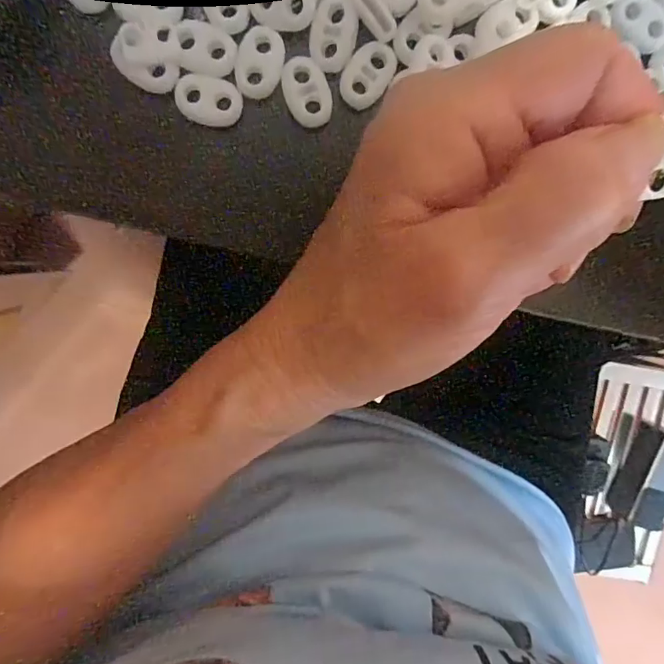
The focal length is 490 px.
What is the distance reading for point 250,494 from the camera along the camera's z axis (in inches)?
10.08

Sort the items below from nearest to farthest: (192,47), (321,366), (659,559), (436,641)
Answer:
(321,366)
(192,47)
(436,641)
(659,559)

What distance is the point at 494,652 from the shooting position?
0.642ft

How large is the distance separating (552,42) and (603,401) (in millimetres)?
671

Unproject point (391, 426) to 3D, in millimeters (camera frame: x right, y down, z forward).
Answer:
(39, 62, 318)

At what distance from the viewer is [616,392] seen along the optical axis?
67.1cm

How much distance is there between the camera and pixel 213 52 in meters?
0.16

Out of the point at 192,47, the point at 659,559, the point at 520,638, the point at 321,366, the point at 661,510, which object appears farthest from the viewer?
the point at 659,559

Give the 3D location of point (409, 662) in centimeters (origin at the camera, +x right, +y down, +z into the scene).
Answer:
(2.8, 12.1, 17.8)

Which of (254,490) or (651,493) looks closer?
(254,490)

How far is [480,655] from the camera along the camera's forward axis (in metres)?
0.19

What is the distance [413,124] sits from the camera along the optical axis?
10.5cm

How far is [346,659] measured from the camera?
17.3 cm

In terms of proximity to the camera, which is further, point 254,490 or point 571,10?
point 254,490

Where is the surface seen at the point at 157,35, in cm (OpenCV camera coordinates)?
(-5.6, -9.6, 15.7)

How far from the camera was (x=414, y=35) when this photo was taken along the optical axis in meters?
0.16

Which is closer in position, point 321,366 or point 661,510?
point 321,366

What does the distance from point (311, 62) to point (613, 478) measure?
72.3 cm

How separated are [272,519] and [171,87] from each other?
20.0 centimetres

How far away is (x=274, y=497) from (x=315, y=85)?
19.6 centimetres

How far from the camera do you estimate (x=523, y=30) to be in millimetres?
168

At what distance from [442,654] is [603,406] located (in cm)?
58.9

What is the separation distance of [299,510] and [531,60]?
0.727 feet
